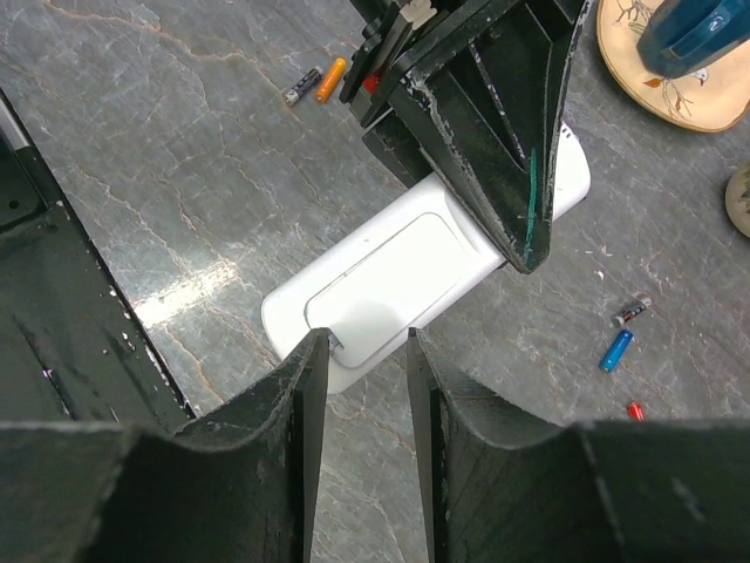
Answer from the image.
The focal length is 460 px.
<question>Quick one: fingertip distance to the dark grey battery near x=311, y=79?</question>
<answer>I estimate 30.6 centimetres.</answer>
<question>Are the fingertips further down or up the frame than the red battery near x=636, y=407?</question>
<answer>The fingertips are further up in the frame.</answer>
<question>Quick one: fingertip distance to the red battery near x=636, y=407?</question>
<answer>I estimate 34.2 centimetres.</answer>
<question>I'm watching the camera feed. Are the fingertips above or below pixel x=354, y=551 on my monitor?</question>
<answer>In the picture, the fingertips are above pixel x=354, y=551.</answer>
